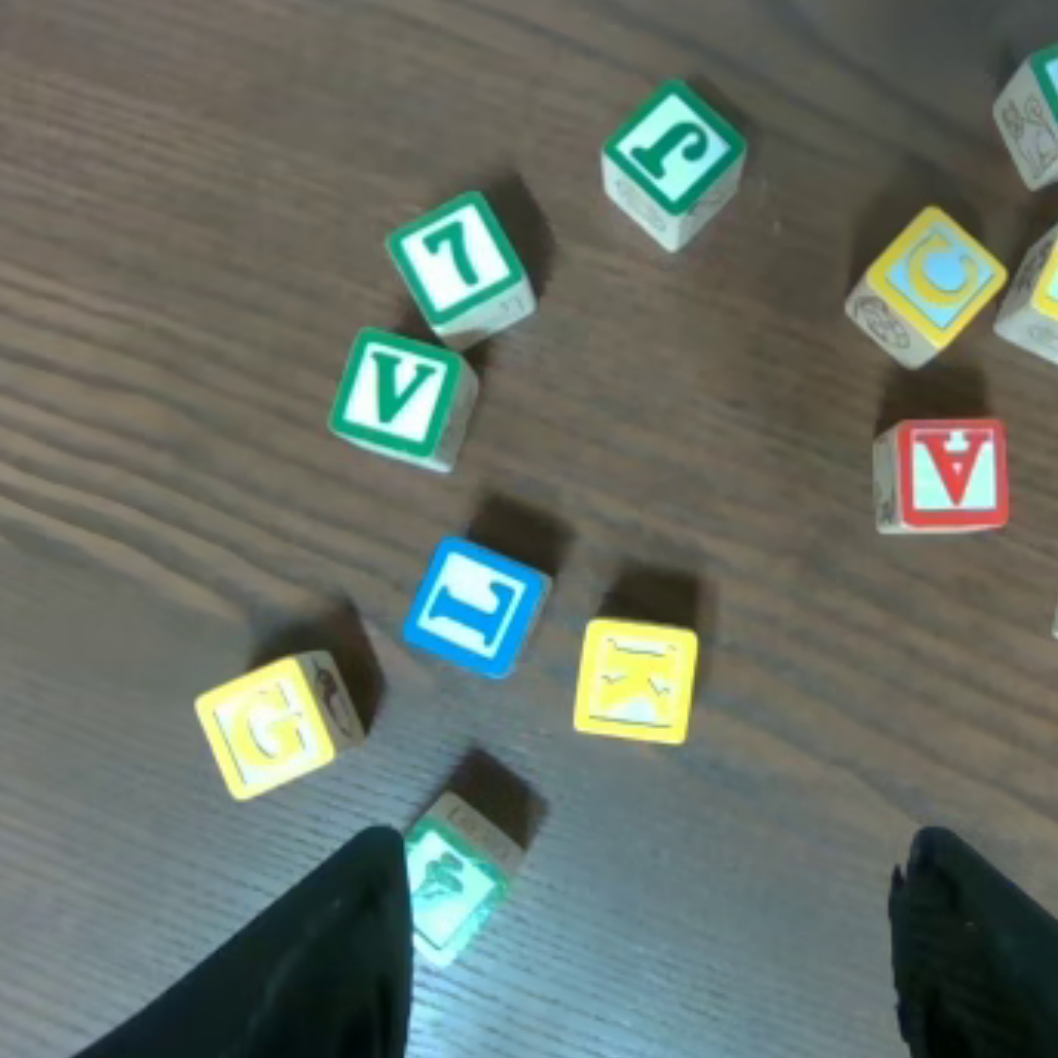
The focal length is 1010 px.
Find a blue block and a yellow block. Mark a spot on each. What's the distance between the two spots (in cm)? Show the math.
Blue block: pixel (476, 606), depth ≈ 26.7 cm
Yellow block: pixel (643, 655), depth ≈ 26.6 cm
Difference across the image ≈ 4.6 cm
Depth difference = 26.7 − 26.6 = 0.1 cm
Straight-line distance = √(difference across the image² + depth difference²) = √(4.6² + 0.1²) = 4.6 cm
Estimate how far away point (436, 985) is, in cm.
29.0
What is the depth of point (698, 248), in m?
0.30
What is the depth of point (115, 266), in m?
0.30
